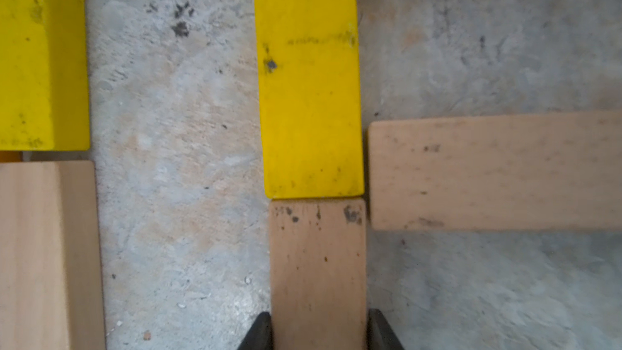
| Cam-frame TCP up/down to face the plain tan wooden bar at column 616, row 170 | up |
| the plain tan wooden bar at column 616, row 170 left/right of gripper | right |
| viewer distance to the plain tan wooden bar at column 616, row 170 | 7 cm |
